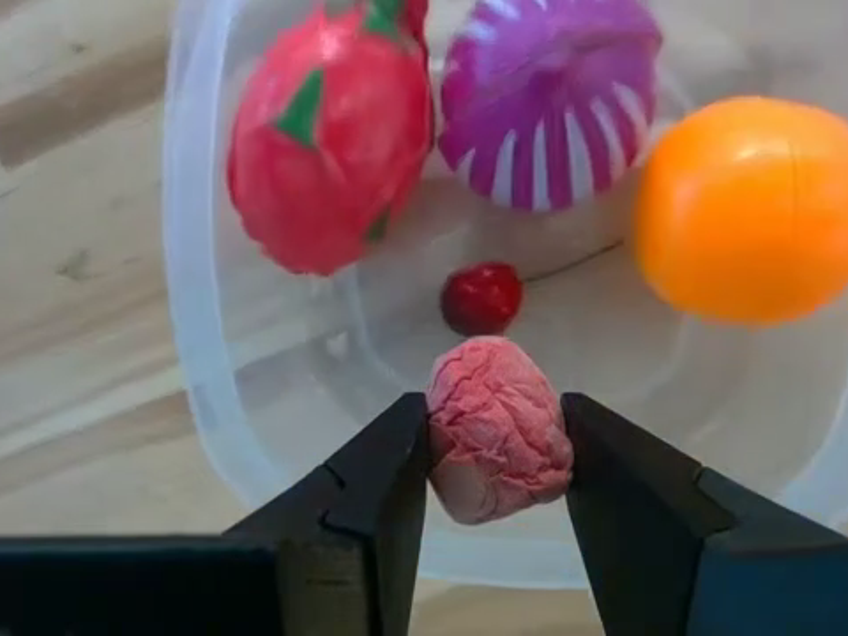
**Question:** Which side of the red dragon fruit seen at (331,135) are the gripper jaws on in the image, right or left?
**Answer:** right

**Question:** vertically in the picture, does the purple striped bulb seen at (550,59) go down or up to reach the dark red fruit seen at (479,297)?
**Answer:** down

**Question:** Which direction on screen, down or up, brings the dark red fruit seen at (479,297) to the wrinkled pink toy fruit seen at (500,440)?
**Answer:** down

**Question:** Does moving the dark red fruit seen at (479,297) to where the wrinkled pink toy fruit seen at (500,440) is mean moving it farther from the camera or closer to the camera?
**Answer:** closer

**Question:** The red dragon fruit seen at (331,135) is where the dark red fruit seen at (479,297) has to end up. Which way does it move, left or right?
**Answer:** left

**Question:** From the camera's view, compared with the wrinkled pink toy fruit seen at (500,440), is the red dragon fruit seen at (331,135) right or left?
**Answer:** left

